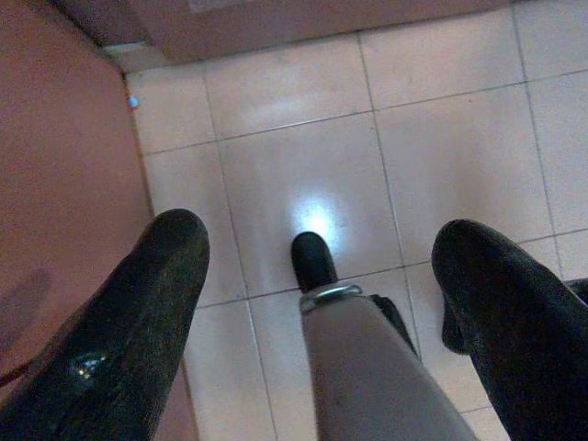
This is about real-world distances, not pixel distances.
### Measure the straight-line distance from pixel x=416, y=147 to pixel x=29, y=303. Round it.
60 centimeters

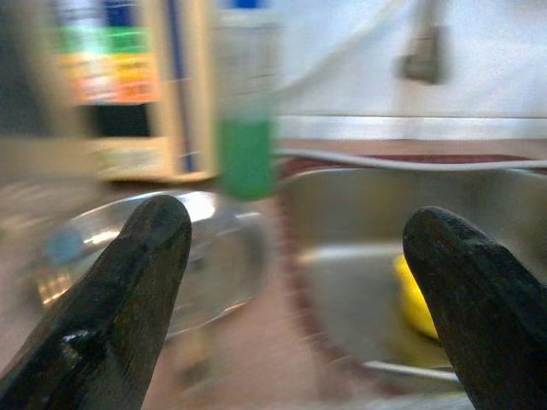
### Measure the straight-line distance from pixel x=403, y=124 to pixel x=435, y=229. Round it.
50 centimeters

